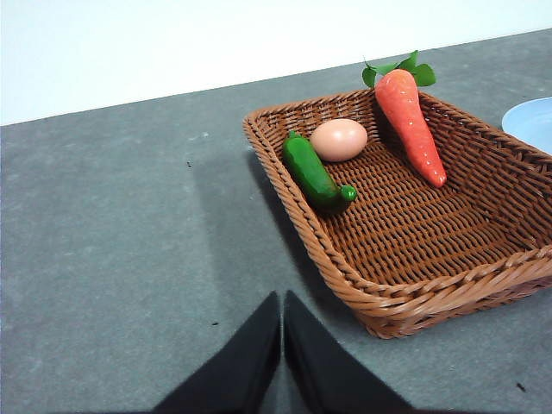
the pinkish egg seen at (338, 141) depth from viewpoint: 39.1 cm
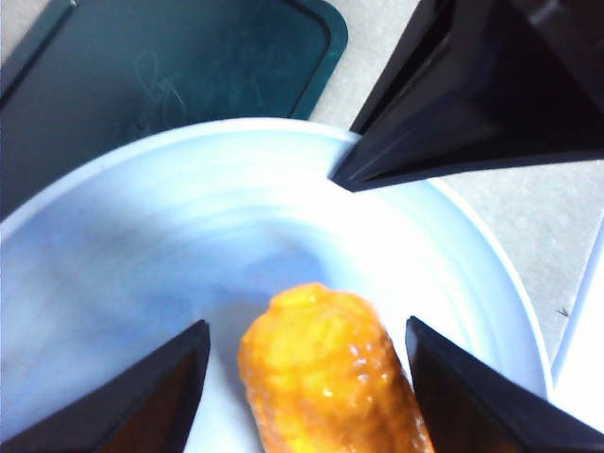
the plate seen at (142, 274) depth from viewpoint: 15.1 cm
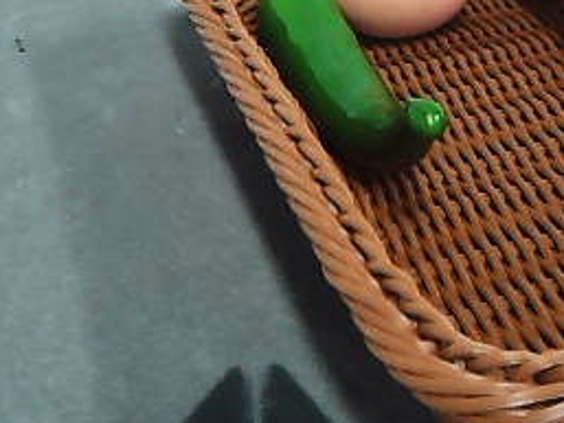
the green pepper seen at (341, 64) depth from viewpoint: 34.9 cm
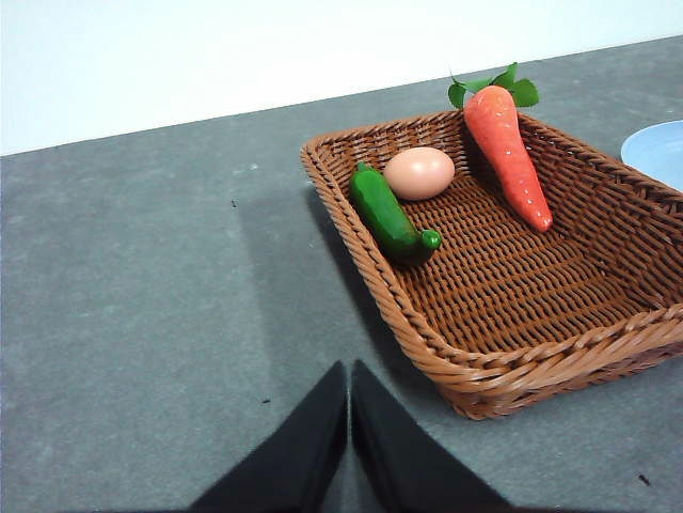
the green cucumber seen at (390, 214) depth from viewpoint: 35.0 cm
